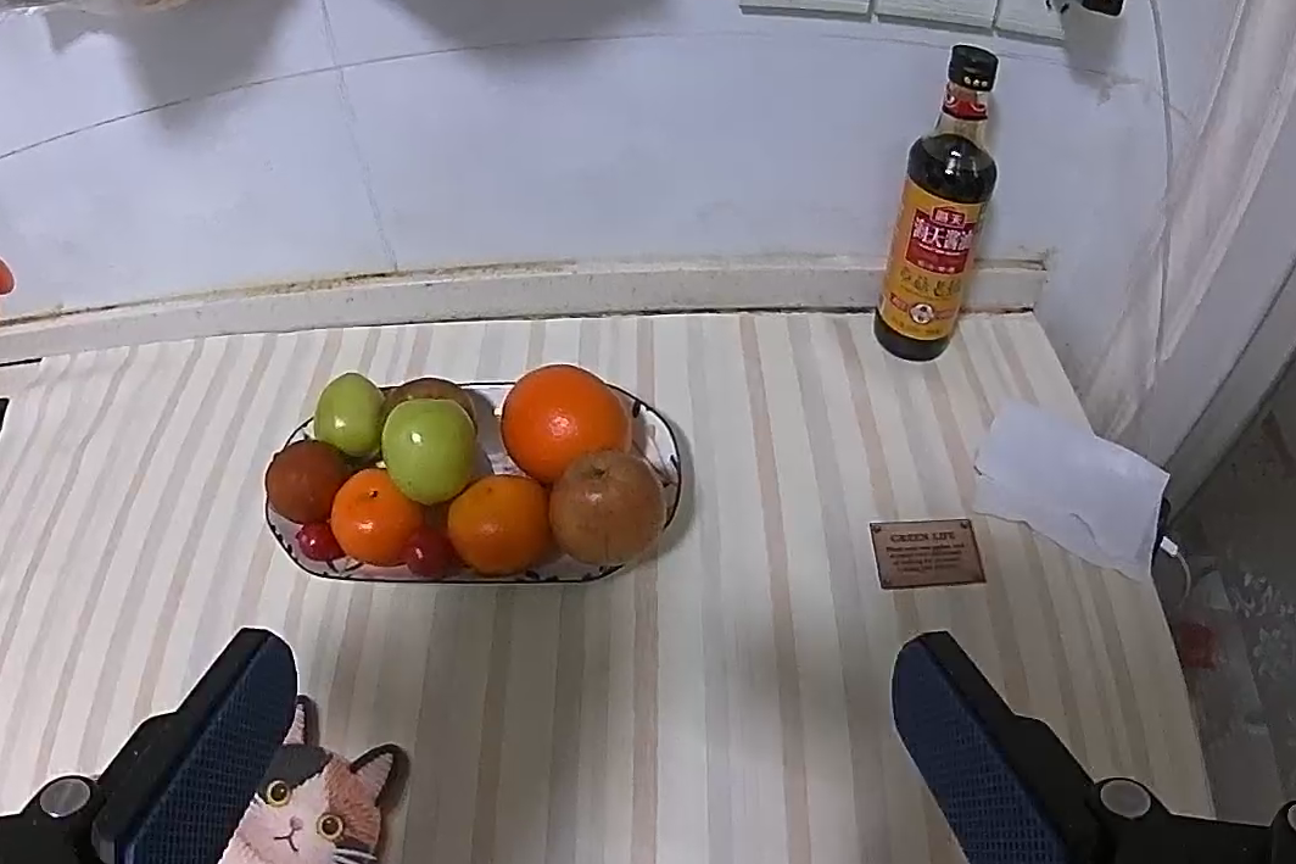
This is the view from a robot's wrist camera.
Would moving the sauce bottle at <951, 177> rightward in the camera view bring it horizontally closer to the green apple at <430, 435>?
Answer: no
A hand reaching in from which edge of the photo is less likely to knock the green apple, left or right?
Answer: right
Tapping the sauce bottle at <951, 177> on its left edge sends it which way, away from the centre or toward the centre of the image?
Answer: away from the centre
